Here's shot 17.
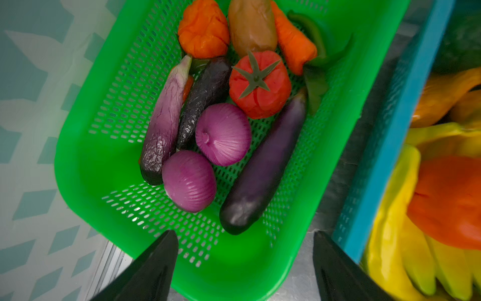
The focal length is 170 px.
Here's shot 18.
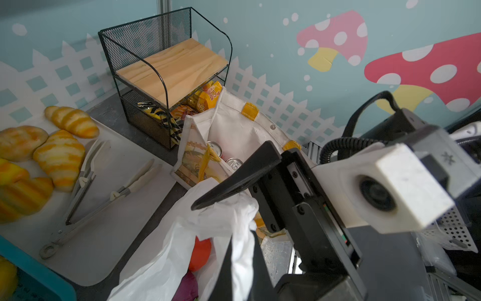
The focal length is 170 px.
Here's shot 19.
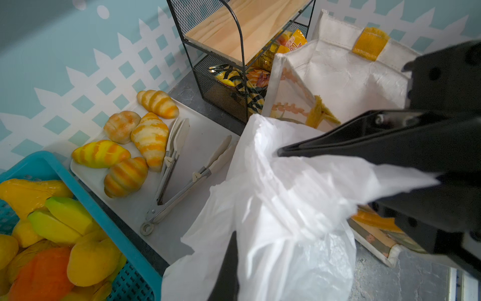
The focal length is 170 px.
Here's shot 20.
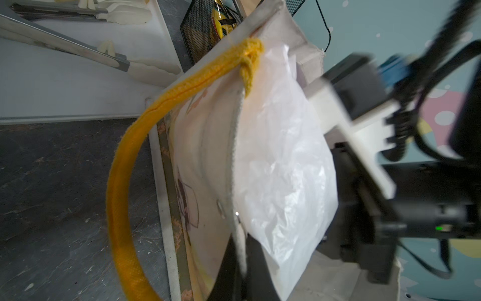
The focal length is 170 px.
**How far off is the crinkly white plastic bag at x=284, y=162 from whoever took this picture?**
3.4 inches.

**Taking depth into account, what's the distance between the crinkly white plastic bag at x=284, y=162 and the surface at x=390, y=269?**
4.4 inches or so.

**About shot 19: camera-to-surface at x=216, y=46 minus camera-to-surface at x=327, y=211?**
Roughly 9.9 inches farther from the camera.

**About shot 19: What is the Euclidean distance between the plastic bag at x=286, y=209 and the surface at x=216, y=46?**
It's about 12.8 inches.

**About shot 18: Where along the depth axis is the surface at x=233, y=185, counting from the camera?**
Looks like 4.9 inches.

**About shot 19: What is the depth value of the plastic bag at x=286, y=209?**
2.7 inches.

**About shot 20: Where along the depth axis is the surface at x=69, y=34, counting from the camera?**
Estimated at 9.1 inches.

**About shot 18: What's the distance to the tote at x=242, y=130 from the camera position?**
About 18.1 inches.

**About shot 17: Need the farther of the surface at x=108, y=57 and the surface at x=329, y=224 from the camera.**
The surface at x=329, y=224 is further away.

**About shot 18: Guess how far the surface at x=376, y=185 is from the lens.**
About 3.4 inches from the camera.

